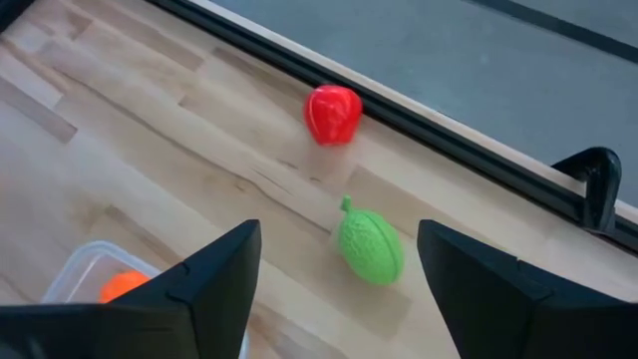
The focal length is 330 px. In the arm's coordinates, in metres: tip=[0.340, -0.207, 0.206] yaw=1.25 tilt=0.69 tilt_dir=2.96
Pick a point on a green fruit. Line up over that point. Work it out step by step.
Green fruit: at (370, 247)
Where the gripper would land: (354, 267)
Gap right in the picture ≈ 0.014 m
Gap up in the picture ≈ 0.015 m
Picture right, in the arm's axes = (cos(yaw), sin(yaw)) = (cos(1.25), sin(1.25)) = (0.315, 0.949)
Picture up, in the arm's axes = (-sin(yaw), cos(yaw)) = (-0.949, 0.315)
Move = gap right · picture right + gap up · picture up = 0.014 · (0.315, 0.949) + 0.015 · (-0.949, 0.315) = (-0.010, 0.018) m
Target = tip + move = (0.340, -0.207) + (-0.010, 0.018) = (0.330, -0.189) m
Distance to move = √((-0.010)² + 0.018²) = 0.021 m
Lined up before moving (within 0.02 m)? 0.021 ≥ 0.02, so no
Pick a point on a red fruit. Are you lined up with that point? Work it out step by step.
Red fruit: at (331, 114)
Where the gripper would land: (354, 267)
Gap right in the picture ≈ -0.017 m
Gap up in the picture ≈ 0.141 m
Picture right, in the arm's axes = (cos(yaw), sin(yaw)) = (cos(1.25), sin(1.25)) = (0.315, 0.949)
Picture up, in the arm's axes = (-sin(yaw), cos(yaw)) = (-0.949, 0.315)
Move = gap right · picture right + gap up · picture up = -0.017 · (0.315, 0.949) + 0.141 · (-0.949, 0.315) = (-0.139, 0.028) m
Target = tip + move = (0.340, -0.207) + (-0.139, 0.028) = (0.201, -0.179) m
Distance to move = √((-0.139)² + 0.028²) = 0.142 m
Lined up (within 0.02 m)? 0.142 ≥ 0.02, so no
